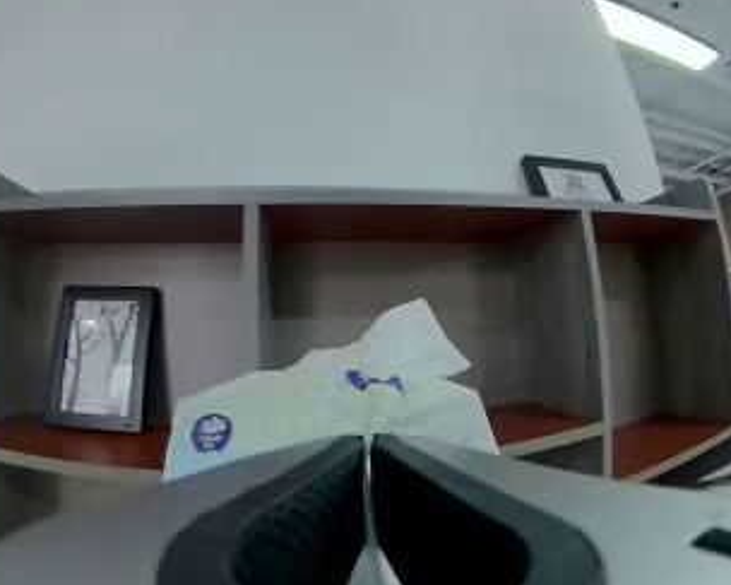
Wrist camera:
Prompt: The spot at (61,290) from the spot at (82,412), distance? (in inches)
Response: ~5.8 in

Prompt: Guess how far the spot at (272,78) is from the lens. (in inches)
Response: ~16.4 in

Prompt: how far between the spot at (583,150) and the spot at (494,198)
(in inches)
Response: ~12.7 in

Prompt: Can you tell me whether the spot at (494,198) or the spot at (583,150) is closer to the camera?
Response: The spot at (494,198)

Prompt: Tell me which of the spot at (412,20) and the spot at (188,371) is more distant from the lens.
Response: The spot at (412,20)

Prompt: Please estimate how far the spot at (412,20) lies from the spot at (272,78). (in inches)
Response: ~9.5 in

